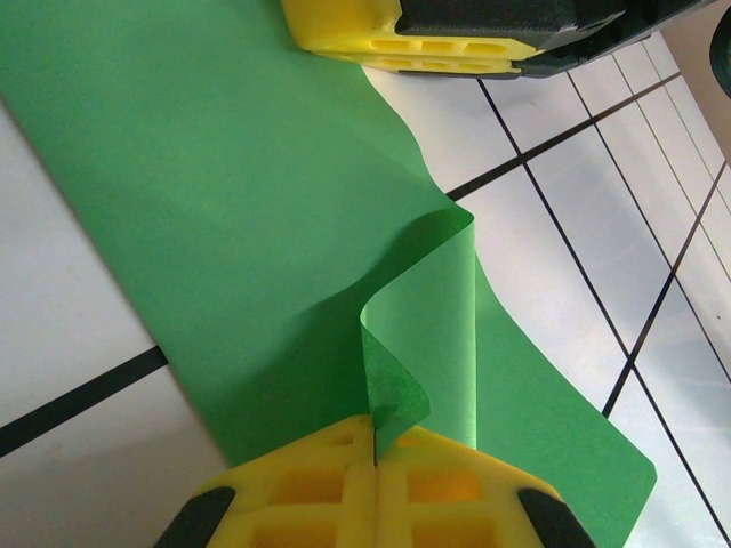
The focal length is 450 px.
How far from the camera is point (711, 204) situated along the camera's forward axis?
1.198ft

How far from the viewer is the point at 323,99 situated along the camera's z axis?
0.425ft

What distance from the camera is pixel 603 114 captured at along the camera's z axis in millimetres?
272

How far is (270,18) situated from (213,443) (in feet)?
0.367

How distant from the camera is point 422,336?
108 millimetres

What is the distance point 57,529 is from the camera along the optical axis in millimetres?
68

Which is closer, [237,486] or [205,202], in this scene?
[237,486]

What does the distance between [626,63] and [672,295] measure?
195 mm

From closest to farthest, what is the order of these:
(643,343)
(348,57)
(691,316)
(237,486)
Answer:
(237,486)
(348,57)
(643,343)
(691,316)

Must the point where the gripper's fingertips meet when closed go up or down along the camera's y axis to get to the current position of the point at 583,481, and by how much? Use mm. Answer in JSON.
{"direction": "down", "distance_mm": 31}

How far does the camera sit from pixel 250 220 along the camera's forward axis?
10.4 centimetres

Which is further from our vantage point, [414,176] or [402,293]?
[414,176]

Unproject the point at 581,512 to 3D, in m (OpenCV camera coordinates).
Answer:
(0.067, 0.072, 0.137)

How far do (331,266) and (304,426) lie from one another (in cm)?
3.9

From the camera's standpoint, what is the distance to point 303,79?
0.417 ft

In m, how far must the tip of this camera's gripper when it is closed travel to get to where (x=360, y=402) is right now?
0.013

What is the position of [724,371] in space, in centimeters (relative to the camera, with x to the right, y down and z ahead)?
(21.4, 5.6, 26.5)

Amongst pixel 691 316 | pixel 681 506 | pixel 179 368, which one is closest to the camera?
pixel 179 368

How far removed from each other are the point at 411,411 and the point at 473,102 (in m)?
0.143

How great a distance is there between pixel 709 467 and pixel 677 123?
294mm

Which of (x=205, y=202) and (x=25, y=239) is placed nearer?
(x=25, y=239)

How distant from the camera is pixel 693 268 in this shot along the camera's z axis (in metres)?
0.287

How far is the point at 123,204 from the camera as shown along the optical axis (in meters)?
0.088

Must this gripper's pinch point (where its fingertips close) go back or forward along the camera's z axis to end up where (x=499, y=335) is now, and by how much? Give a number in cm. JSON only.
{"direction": "forward", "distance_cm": 4.4}

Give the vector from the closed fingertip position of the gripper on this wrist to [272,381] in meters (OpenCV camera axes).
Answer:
(-0.021, -0.012, 0.001)

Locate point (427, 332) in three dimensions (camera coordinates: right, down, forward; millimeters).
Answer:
(15, 13, 109)

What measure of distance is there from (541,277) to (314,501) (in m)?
0.130
